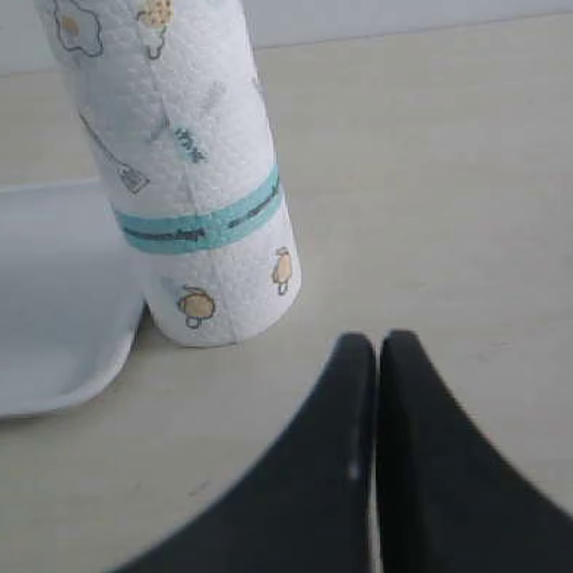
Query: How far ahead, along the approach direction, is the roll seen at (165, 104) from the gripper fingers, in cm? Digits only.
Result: 19.1
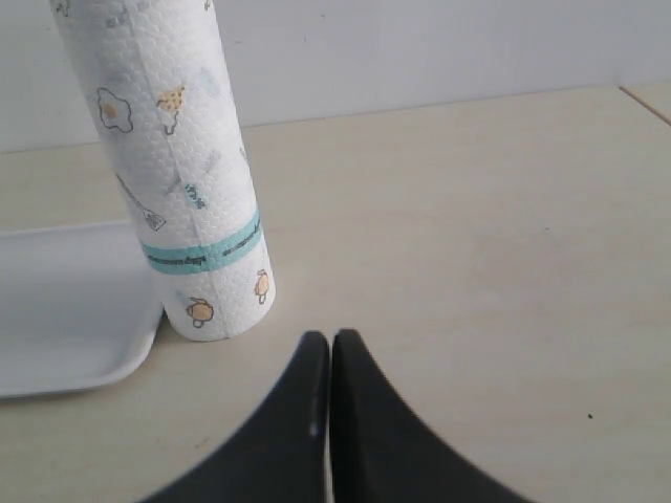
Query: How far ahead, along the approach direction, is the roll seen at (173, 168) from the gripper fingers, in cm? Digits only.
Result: 19.1
